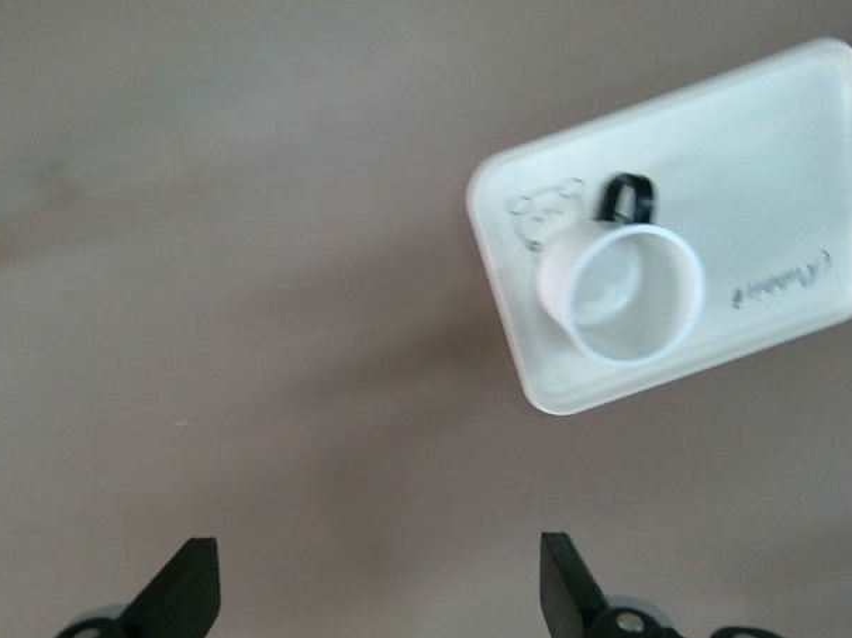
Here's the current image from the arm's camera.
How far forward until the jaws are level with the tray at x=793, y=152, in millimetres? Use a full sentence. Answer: Counting only the direction the gripper points, the tray at x=793, y=152 is ahead of the jaw tips by 273 mm.
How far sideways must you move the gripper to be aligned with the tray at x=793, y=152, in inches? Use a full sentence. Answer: For the fingers to line up with the tray at x=793, y=152, the hand should shift 11.9 in to the right.
